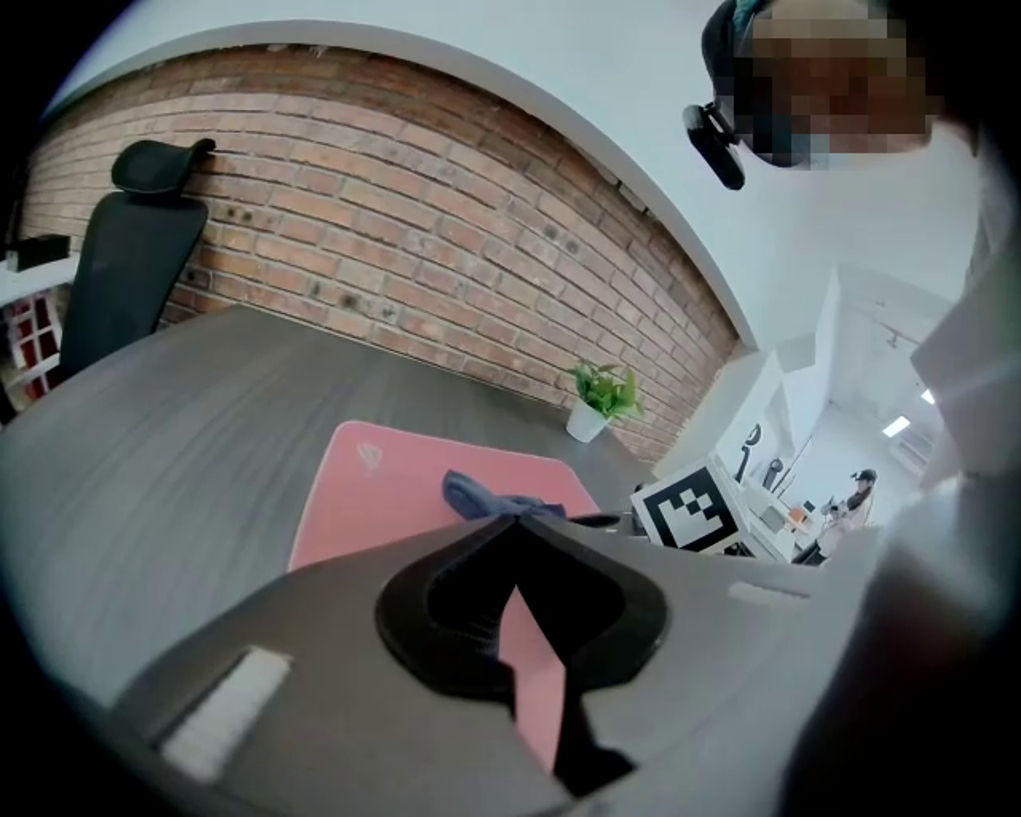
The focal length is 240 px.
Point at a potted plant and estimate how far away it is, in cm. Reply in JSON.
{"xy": [608, 396], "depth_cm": 60.4}
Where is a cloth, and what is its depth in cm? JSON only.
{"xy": [469, 498], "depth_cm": 24.5}
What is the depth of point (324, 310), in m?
0.469
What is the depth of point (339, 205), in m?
0.373
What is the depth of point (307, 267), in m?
0.411
